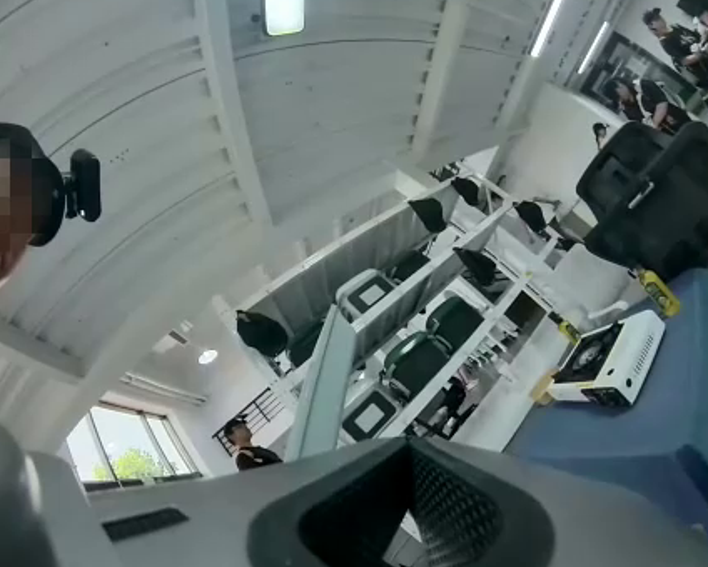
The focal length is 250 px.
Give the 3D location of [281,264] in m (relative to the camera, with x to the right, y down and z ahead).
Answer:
(-1.319, -0.357, 4.684)

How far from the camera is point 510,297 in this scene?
1.161 m

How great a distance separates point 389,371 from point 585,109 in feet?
17.195

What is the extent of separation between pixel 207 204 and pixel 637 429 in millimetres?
2411

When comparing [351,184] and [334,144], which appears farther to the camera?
[351,184]

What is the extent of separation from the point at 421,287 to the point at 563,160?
452.1 cm

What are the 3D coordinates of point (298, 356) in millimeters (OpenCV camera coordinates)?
(-282, 348, 1222)

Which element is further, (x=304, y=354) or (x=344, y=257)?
(x=344, y=257)

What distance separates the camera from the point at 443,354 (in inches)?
44.78

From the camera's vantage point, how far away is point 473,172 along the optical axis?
176.4 centimetres

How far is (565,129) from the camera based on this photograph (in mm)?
3182

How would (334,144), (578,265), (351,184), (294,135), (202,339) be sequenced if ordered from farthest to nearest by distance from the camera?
(202,339)
(351,184)
(334,144)
(294,135)
(578,265)

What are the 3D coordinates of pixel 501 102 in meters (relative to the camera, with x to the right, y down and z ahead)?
(2.078, -2.910, 3.098)

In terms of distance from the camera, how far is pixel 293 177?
84.62 inches

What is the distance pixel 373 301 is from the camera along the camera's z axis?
1265mm

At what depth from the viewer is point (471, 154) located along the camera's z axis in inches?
126.24

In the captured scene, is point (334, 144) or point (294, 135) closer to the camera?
point (294, 135)

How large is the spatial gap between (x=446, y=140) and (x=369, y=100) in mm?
1522

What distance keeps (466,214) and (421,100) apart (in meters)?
1.353

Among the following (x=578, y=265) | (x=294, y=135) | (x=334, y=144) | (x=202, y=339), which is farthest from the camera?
(x=202, y=339)

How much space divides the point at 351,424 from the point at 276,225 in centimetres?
170.8

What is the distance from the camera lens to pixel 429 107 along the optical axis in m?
2.329

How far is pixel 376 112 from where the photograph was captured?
218.5 centimetres
